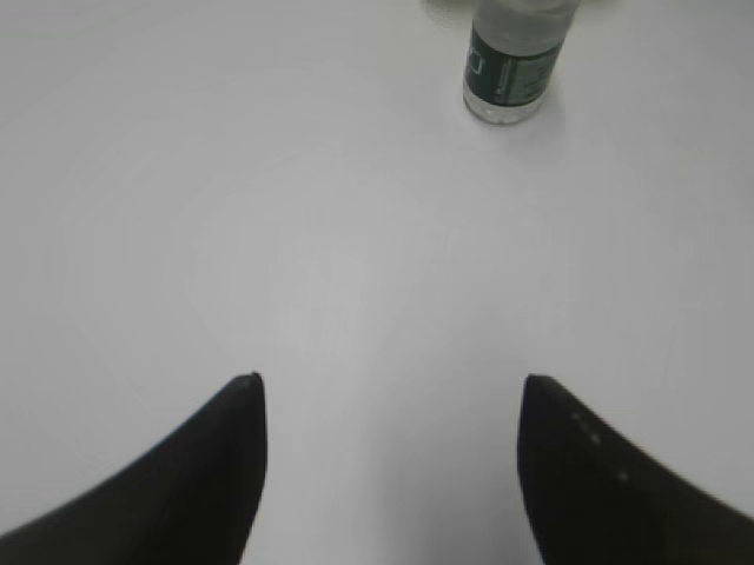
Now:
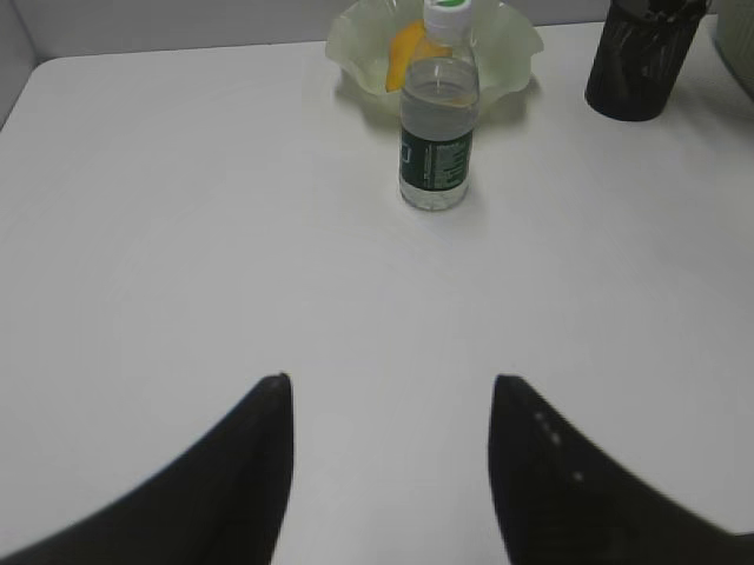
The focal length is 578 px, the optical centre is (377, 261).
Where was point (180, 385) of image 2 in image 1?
[235, 341]
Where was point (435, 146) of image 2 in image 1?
[516, 61]
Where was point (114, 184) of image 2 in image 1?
[134, 85]
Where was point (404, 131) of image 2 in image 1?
[477, 37]
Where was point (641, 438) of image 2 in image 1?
[716, 414]
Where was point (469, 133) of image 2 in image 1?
[560, 43]
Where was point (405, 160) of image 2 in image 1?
[475, 70]
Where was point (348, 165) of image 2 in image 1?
[401, 58]
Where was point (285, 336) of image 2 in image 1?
[339, 286]
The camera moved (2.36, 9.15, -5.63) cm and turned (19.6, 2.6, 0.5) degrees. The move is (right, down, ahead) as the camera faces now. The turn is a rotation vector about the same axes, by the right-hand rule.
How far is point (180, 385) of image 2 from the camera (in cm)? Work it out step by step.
Same point in image 1: (235, 341)
Lens distortion: small
With the camera's turn undone = (235, 341) rotated by (-19.6, -2.6, -0.5) degrees = (190, 566)
Shift in y = 566 - 385 = 181 px
Pixels from centre = 566 - 261 = 305 px
Depth = (focal length * move down - pixels from centre * move ahead) / shift = (578 * 9.15 - 305 * (-5.63)) / 181 = (5288.7 - (-1717.15)) / 181 = 7005.85 / 181 = 38.7 cm
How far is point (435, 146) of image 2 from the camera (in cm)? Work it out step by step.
Same point in image 1: (516, 61)
Lens distortion: small
With the camera's turn undone = (516, 61) rotated by (-19.6, -2.6, -0.5) degrees = (481, 266)
Shift in y = 266 - 146 = 120 px
Pixels from centre = 266 - 261 = 5 px
Depth = (focal length * move down - pixels from centre * move ahead) / shift = (578 * 9.15 - 5 * (-5.63)) / 120 = (5288.7 - (-28.15)) / 120 = 5316.85 / 120 = 44.3 cm
